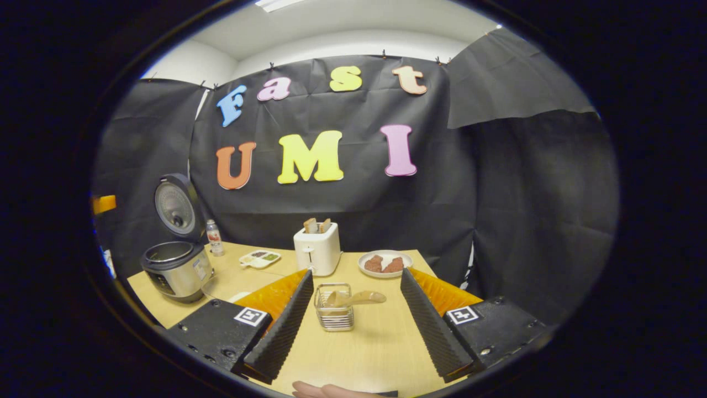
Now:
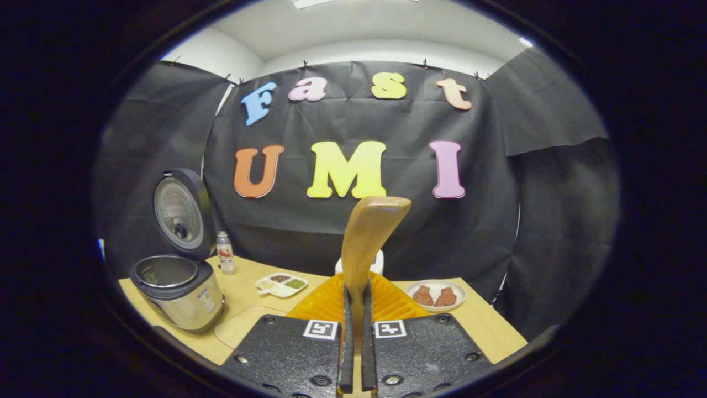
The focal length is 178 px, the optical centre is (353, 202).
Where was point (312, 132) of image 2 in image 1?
[279, 128]
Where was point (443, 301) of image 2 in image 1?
[390, 269]
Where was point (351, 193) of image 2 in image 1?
[314, 177]
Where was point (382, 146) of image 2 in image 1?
[339, 134]
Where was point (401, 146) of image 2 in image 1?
[356, 132]
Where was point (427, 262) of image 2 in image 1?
[387, 235]
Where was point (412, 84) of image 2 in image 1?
[368, 75]
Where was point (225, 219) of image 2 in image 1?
[212, 209]
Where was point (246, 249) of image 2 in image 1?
[231, 233]
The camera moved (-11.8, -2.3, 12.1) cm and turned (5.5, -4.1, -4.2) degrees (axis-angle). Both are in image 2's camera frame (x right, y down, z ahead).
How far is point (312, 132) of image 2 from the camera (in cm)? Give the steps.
Same point in image 1: (279, 128)
Lens distortion: too large to triangulate
Depth by eye ≈ 78.5 cm
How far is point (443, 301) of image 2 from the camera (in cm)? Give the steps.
Same point in image 1: (390, 269)
Lens distortion: too large to triangulate
Depth by eye ≈ 39.2 cm
